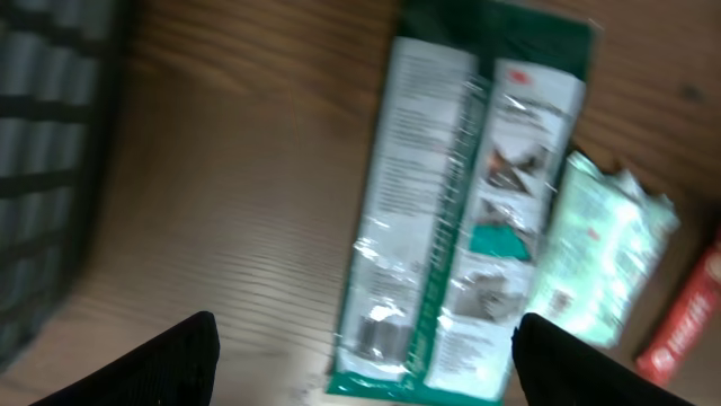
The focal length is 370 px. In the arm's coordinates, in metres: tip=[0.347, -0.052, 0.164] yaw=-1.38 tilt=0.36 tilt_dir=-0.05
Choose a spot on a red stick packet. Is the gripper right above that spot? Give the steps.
Red stick packet: pixel (696, 302)
Going straight down, the gripper lands at: (340, 225)
Gap right in the image ≈ 0.279 m
Gap up in the image ≈ -0.061 m
Image right, in the arm's axes = (cos(yaw), sin(yaw)) = (cos(-1.38), sin(-1.38)) = (0.190, -0.982)
Image up, in the arm's axes = (-sin(yaw), cos(yaw)) = (0.982, 0.190)
Move = gap right × image right + gap up × image up = 0.279 × (0.190, -0.982) + (-0.061) × (0.982, 0.190) = (-0.007, -0.286) m
Target = tip + move = (0.347, -0.052) + (-0.007, -0.286) = (0.340, -0.338) m
Distance to move = √((-0.007)² + (-0.286)²) = 0.286 m
Lined up (within 0.02 m)? 0.286 ≥ 0.02, so no
